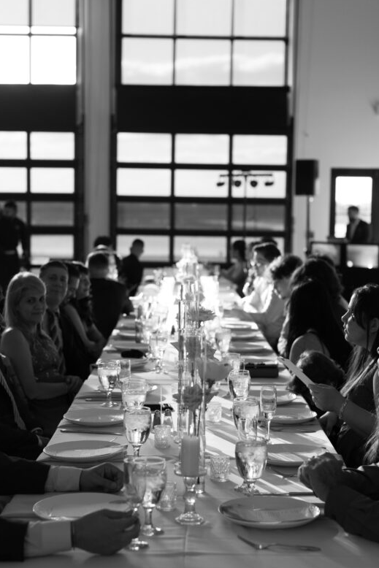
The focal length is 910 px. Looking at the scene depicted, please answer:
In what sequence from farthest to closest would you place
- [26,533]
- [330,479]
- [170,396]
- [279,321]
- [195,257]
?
[195,257] > [279,321] > [170,396] > [330,479] > [26,533]

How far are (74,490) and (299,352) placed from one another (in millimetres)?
2113

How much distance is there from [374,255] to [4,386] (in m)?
8.98

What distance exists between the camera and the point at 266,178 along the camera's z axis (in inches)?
571

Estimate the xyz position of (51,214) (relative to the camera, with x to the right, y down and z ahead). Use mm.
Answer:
(-2193, -1107, 14547)

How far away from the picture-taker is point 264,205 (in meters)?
14.6

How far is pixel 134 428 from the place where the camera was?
232 centimetres

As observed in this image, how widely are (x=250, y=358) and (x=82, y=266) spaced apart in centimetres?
179

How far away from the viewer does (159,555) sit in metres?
1.78

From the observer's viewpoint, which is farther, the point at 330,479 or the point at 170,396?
the point at 170,396

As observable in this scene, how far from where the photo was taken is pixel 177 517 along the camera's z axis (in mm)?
2006

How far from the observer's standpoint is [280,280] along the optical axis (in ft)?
20.8

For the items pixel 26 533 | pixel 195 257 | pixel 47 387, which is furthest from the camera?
pixel 195 257

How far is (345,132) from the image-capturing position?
1422 centimetres

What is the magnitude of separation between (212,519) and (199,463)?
125 mm

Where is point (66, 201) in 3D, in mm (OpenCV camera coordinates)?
(-1949, -1315, 14546)

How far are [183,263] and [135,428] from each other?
331 inches

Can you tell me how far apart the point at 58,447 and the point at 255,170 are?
1229 centimetres

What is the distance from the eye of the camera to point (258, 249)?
27.6 feet

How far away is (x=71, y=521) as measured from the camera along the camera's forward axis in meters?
1.77

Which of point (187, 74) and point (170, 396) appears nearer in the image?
point (170, 396)

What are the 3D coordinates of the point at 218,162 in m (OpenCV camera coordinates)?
(0.47, -1.94, 14.62)

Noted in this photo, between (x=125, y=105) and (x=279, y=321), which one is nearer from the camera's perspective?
(x=279, y=321)
